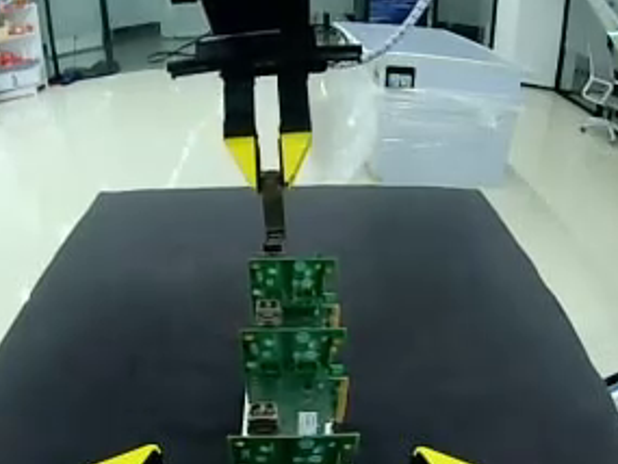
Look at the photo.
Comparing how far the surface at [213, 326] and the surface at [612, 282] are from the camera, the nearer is the surface at [213, 326].
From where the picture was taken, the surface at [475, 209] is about seventy-five centimetres away.
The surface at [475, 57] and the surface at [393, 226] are two hundred eight centimetres apart.
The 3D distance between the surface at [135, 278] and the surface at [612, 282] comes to two hundred fifteen centimetres.
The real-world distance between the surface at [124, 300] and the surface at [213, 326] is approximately thirteen centimetres.
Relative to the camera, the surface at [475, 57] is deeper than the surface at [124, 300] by one hundred eighty centimetres.
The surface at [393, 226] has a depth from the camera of sixty-nine centimetres.
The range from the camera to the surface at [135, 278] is fifty-six centimetres.
